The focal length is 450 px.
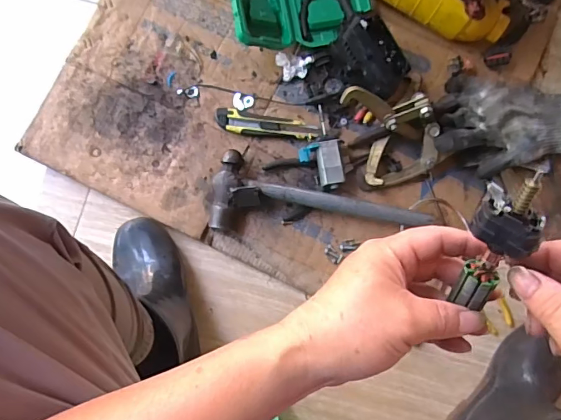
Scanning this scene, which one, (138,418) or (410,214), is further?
(410,214)

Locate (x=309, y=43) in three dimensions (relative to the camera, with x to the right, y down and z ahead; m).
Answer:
(0.047, -0.271, 0.723)

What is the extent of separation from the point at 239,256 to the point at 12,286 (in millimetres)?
444

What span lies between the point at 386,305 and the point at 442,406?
0.508 m

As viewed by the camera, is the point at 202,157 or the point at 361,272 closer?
the point at 361,272

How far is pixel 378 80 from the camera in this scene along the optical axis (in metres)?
0.668

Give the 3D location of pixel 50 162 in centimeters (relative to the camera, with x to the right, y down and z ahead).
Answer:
(-35.8, -7.4, 69.4)

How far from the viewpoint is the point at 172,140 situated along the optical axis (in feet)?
2.337

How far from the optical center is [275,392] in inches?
9.87

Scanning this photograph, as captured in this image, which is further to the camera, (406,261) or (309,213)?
(309,213)

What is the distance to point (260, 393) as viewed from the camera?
0.247 metres

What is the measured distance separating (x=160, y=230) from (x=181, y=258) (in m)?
0.056

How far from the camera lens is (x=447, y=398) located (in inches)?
26.28

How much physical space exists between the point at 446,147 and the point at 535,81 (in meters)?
0.232

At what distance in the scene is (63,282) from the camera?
292mm

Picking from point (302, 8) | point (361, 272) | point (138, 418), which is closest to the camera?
point (138, 418)

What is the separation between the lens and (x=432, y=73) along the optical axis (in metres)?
0.727

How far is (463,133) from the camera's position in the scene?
64.2 centimetres

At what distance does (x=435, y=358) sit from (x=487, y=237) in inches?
18.86

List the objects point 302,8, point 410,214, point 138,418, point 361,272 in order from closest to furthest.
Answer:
point 138,418 < point 361,272 < point 410,214 < point 302,8

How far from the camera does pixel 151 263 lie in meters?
0.647

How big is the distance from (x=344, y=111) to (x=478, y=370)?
17.54 inches

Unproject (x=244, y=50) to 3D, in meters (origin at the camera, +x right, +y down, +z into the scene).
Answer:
(-0.060, -0.262, 0.731)
